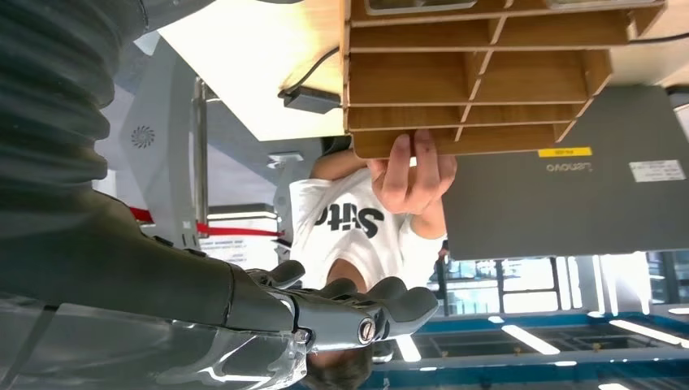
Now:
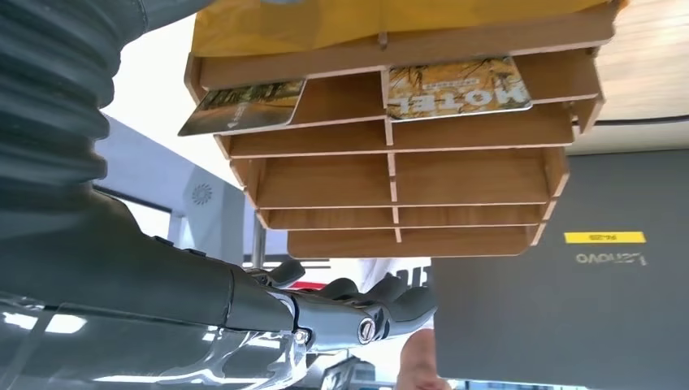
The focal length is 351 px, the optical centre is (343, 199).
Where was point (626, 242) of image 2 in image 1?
[579, 155]
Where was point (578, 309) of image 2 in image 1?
[548, 204]
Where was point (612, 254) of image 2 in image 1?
[570, 164]
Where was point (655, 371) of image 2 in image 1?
[596, 241]
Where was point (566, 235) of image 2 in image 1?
[539, 151]
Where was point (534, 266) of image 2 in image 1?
[517, 174]
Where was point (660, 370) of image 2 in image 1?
[599, 240]
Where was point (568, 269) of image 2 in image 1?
[541, 175]
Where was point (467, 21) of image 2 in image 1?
out of view
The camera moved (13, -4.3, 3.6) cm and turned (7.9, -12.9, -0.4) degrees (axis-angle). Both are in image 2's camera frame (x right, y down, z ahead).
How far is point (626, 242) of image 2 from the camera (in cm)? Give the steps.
Same point in image 1: (579, 155)
Lens distortion: small
Corrected for the turn = (579, 155) rotated by (-7.9, 12.9, 0.4) degrees = (714, 202)
Shift in x = 714 - 626 = 88 px
Pixels from centre = 714 - 343 = 371 px
Depth = (focal length · move right - pixels from centre · move ahead) / shift = (351 · 13 - 371 · 3.6) / 88 = (4563 - 1335.6) / 88 = 3227.4 / 88 = 36.7 cm
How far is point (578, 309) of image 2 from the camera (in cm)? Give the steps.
Same point in image 1: (548, 204)
Lens distortion: small
Corrected for the turn = (548, 204) rotated by (-7.9, 12.9, 0.4) degrees = (676, 261)
Shift in x = 676 - 578 = 98 px
Pixels from centre = 676 - 343 = 333 px
Depth = (focal length · move right - pixels from centre · move ahead) / shift = (351 · 13 - 333 · 3.6) / 98 = (4563 - 1198.8) / 98 = 3364.2 / 98 = 34.3 cm
